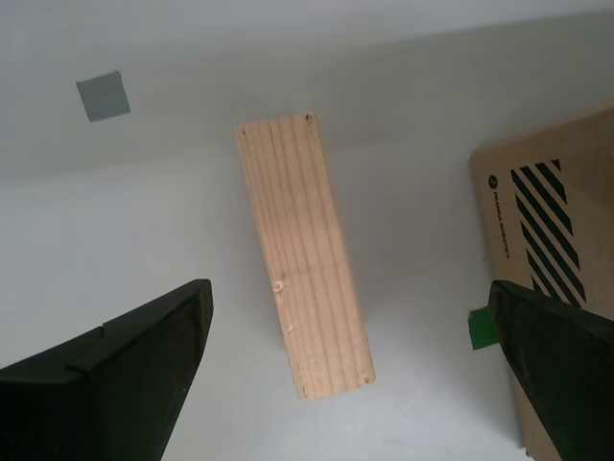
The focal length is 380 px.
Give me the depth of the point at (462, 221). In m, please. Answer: Approximately 0.234 m.
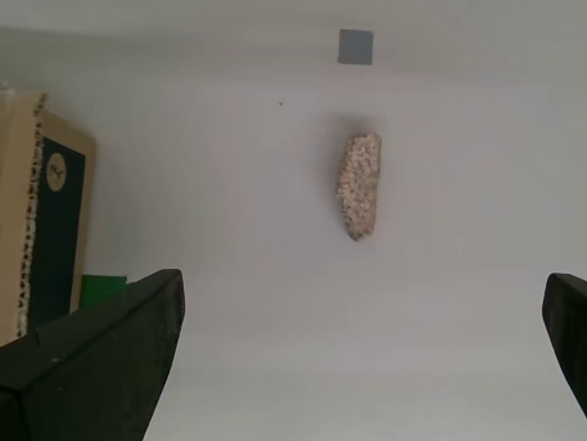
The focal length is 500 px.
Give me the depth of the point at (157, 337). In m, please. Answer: Approximately 0.095 m.
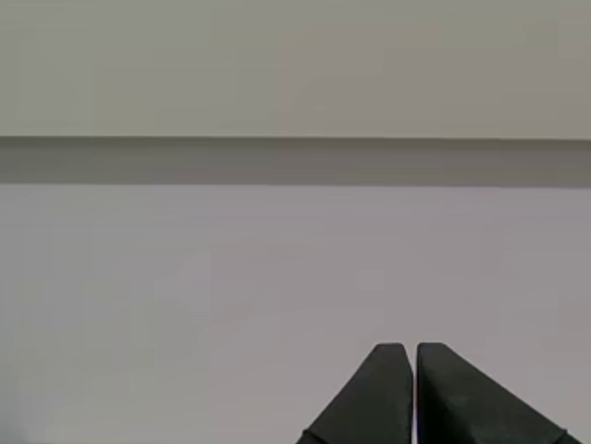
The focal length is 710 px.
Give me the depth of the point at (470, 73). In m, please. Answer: Approximately 0.466 m.
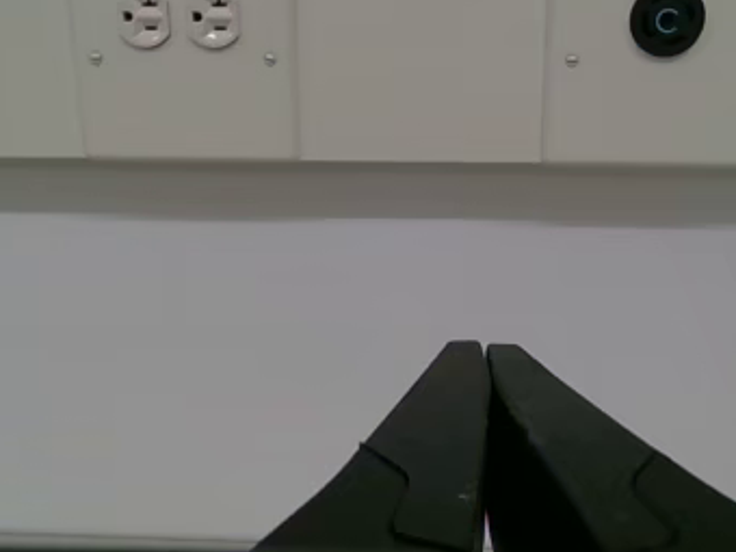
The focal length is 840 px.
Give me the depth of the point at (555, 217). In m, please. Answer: Approximately 0.513 m.
